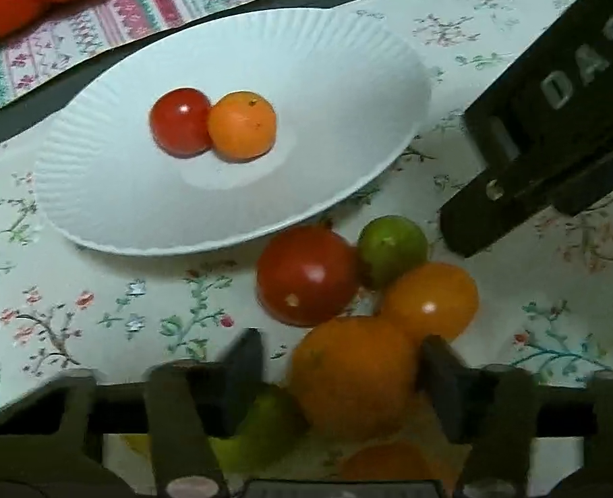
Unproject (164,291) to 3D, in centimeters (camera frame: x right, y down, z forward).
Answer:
(-6.3, 1.9, 21.7)

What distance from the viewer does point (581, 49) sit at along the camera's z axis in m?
0.07

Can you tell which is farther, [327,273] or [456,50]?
[456,50]

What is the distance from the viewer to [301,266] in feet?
0.60

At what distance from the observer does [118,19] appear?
0.35 m

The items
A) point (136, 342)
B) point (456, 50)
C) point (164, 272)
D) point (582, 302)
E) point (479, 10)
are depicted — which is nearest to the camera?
point (582, 302)

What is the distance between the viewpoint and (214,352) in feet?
0.64

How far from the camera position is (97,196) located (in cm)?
23.1

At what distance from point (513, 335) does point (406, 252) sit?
2.02 inches

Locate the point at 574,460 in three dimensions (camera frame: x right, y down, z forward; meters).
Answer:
(0.085, 0.070, 0.136)

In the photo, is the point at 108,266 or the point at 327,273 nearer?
the point at 327,273

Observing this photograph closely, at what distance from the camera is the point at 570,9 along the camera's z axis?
6.5 cm

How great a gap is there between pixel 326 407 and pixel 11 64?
1.172 feet

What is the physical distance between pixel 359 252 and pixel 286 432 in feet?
0.24

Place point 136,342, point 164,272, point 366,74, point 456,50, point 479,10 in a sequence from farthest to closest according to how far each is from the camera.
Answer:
point 479,10 → point 456,50 → point 366,74 → point 164,272 → point 136,342

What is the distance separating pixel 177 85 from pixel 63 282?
0.14m

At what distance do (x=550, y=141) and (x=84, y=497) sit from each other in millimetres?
91

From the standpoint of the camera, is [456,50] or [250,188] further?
[456,50]

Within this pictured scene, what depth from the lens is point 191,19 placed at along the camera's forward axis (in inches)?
13.95

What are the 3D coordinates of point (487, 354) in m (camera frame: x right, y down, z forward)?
(0.065, 0.039, 0.171)

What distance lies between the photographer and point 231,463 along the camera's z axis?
14.9cm

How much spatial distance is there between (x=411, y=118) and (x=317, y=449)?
0.14 meters

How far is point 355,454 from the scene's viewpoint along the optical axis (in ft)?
0.48
